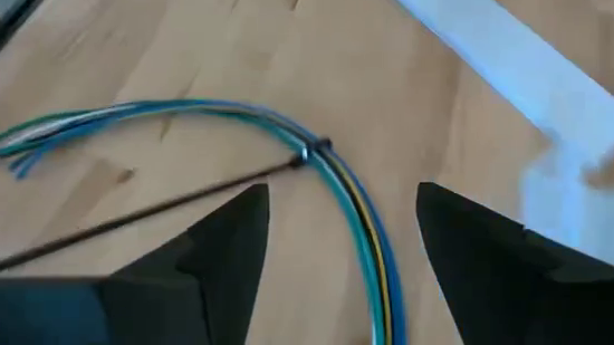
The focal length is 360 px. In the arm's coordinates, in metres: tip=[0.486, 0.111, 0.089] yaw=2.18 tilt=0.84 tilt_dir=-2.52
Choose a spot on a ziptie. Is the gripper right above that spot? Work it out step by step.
Ziptie: at (145, 211)
Going straight down, the gripper lands at: (332, 261)
Offset right in the picture ~ -0.105 m
Offset up in the picture ~ 0.027 m
Picture right, in the arm's axes = (cos(yaw), sin(yaw)) = (cos(2.18), sin(2.18)) = (-0.572, 0.820)
Picture up, in the arm's axes = (-sin(yaw), cos(yaw)) = (-0.820, -0.572)
Move = offset right * picture right + offset up * picture up = -0.105 * (-0.572, 0.820) + 0.027 * (-0.820, -0.572) = (0.038, -0.102) m
Goal = tip + move = (0.486, 0.111) + (0.038, -0.102) = (0.524, 0.009) m
Length of the move = sqrt(0.038**2 + (-0.102)**2) = 0.109 m
Lined up (within 0.02 m)? 0.109 >= 0.02, so no
